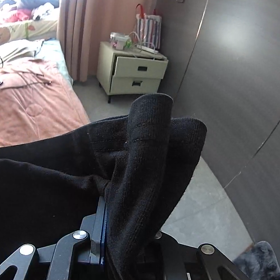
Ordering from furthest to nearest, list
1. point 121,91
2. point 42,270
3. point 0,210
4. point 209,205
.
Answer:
point 121,91
point 209,205
point 0,210
point 42,270

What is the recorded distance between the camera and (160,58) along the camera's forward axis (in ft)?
4.274

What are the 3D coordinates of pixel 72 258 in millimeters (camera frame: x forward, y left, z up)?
(60, 27, -49)

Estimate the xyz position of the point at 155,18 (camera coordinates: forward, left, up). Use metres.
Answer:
(1.281, -0.169, 1.029)

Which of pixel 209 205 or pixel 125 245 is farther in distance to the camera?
pixel 209 205

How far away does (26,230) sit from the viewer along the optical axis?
119 millimetres

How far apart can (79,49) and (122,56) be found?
0.418 metres

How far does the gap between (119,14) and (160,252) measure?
5.236 ft

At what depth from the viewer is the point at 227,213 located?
96.2cm

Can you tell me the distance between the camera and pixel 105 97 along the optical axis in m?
1.391

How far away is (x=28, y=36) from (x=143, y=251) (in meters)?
1.608

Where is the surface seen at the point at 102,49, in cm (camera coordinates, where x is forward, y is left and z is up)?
(131.7, 28.3, 74.8)

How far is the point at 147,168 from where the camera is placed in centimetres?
7.8

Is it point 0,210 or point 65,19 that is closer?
point 0,210

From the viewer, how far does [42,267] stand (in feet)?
0.186

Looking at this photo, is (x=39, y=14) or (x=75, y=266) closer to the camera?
(x=75, y=266)

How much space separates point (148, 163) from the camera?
3.08 inches

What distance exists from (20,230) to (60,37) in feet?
4.858

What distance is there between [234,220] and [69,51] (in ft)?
5.653

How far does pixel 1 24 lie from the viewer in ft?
3.064

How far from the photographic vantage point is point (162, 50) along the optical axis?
1.514 m

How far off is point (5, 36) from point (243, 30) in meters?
1.708

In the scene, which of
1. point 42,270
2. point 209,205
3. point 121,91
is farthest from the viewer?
point 121,91
